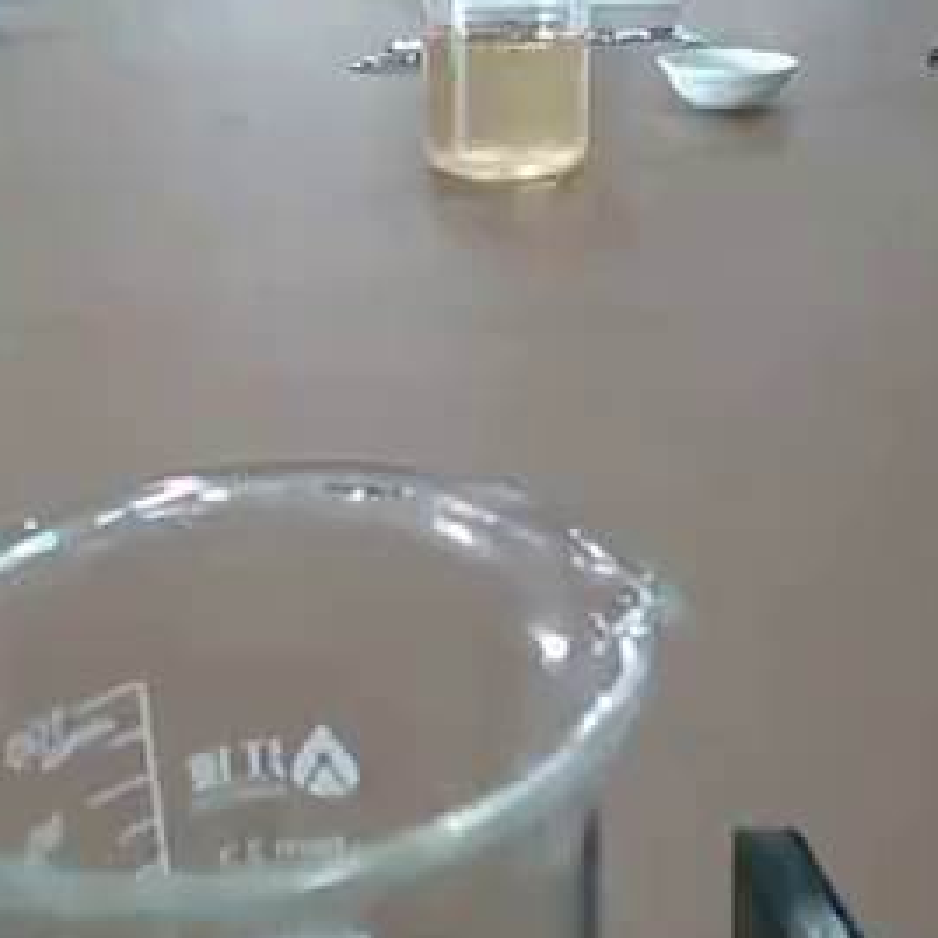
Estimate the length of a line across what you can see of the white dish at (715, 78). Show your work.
True span ≈ 5.7 cm
Opposite edges: (670, 78), (789, 78)
Span in pixels = 789 − 670 = 119 px
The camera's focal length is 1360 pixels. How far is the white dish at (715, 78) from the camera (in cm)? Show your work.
Depth = focal length × true span ÷ span in pixels = 1360 × 5.7 ÷ 119 = 65.1 cm
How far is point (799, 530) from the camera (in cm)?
26.4
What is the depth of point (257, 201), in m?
0.538
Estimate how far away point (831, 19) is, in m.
1.035
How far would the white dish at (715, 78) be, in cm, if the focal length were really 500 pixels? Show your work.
Depth = focal length × true span ÷ span in pixels = 500 × 5.7 ÷ 119 = 23.9 cm
